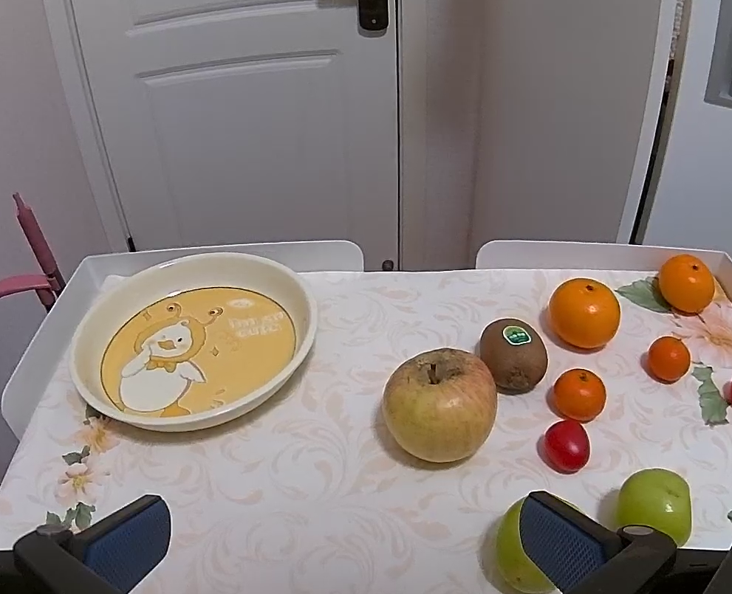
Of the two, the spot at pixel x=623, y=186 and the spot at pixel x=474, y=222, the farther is the spot at pixel x=474, y=222.
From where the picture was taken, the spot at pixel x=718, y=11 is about 398 mm away.
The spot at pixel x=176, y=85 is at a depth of 1197 mm.
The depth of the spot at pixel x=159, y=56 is 1149 mm.
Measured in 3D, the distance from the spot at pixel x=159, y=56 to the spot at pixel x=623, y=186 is 1065 mm.
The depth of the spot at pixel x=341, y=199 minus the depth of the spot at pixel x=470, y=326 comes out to 960 mm.
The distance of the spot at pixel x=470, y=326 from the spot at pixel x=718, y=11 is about 403 mm.
